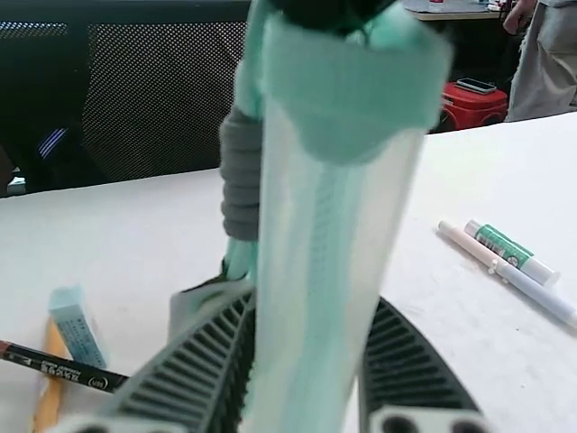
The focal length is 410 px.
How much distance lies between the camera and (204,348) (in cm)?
9.9

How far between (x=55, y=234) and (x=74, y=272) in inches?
2.65

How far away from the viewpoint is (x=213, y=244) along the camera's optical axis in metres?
0.347

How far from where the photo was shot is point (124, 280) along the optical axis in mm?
322

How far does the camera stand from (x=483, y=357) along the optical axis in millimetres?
245

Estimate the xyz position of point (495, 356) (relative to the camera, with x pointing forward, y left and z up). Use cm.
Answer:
(24.5, -12.3, -8.3)

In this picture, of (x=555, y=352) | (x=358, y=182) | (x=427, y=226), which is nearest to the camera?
(x=358, y=182)

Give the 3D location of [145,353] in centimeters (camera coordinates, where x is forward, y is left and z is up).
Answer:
(26.6, 9.4, -8.8)

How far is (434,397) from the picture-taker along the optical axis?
0.293 feet

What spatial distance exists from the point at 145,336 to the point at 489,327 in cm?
22.7

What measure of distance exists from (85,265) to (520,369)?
0.324 m

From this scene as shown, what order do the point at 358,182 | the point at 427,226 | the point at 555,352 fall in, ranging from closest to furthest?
the point at 358,182 < the point at 555,352 < the point at 427,226

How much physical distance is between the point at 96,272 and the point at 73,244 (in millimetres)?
51

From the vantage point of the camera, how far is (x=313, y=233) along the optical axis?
0.287 feet

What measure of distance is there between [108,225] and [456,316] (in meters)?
0.306

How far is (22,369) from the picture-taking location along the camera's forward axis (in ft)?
0.864

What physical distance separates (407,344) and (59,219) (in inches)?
15.27

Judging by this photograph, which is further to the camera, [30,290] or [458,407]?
[30,290]

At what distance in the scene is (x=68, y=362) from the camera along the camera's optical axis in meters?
0.240

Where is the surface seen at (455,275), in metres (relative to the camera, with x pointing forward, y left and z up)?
(0.299, -0.121, -0.042)

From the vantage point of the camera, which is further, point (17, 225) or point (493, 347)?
point (17, 225)

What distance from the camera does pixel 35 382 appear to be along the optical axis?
0.254 meters

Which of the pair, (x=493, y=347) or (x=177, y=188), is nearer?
(x=493, y=347)
